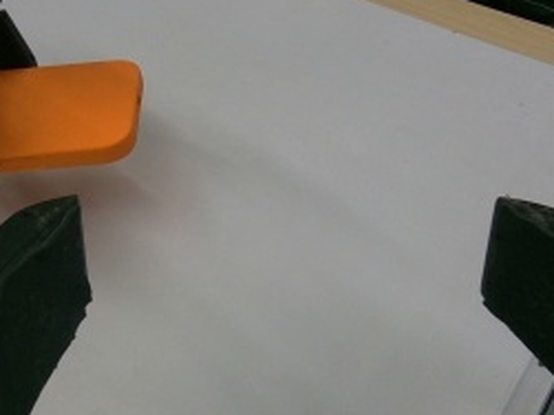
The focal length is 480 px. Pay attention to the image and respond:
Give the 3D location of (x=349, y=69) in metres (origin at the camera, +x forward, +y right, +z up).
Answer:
(0.368, 0.055, 0.106)

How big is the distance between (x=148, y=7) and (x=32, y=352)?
42.4cm

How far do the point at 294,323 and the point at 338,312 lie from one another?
0.022 metres

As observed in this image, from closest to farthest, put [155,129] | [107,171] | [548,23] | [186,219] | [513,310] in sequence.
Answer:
1. [513,310]
2. [186,219]
3. [107,171]
4. [155,129]
5. [548,23]

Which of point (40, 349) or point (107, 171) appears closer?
point (40, 349)

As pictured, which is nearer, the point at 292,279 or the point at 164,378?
the point at 164,378

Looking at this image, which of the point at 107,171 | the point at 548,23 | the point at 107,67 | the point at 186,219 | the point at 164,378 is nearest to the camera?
the point at 164,378

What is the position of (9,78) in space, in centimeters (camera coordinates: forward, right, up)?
(24.1, -14.2, 6.9)

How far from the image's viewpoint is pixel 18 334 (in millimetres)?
64

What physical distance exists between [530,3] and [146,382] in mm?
1926

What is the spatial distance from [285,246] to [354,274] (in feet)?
0.128

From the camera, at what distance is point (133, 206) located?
0.910 ft

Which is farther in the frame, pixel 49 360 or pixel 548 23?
pixel 548 23

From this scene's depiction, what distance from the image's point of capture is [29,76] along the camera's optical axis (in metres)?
0.242

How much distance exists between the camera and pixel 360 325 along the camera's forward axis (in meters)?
0.233

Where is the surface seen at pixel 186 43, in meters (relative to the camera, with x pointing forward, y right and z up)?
(0.391, -0.076, 0.138)

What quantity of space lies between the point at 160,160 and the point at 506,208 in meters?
0.244

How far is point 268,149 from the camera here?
1.018 ft

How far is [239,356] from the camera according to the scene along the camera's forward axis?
0.728ft

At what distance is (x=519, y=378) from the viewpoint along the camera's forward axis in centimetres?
22.0

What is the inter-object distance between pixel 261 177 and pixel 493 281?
0.207 m

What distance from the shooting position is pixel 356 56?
1.245 feet

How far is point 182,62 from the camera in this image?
0.372 metres
